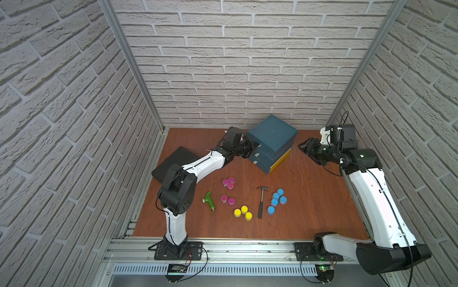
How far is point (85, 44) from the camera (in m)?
0.618
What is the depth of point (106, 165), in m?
0.731
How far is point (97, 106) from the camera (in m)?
0.680
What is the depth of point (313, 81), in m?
0.990
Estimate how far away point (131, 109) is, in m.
0.910
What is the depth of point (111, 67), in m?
0.757
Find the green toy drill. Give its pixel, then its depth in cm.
(207, 199), 88.8 cm
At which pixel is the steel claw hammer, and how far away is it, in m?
(262, 188), 0.934 m
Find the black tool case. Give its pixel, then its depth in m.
(171, 159), 1.013 m
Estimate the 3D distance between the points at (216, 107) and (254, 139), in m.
0.403
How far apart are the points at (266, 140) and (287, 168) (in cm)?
27.6
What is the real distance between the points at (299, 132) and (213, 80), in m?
0.565
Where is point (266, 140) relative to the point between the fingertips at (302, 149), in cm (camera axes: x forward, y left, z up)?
13.7, 12.9, 4.1
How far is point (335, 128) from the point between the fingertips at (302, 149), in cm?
20.7
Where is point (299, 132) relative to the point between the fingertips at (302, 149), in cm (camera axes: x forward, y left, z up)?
19.5, -5.8, 8.5
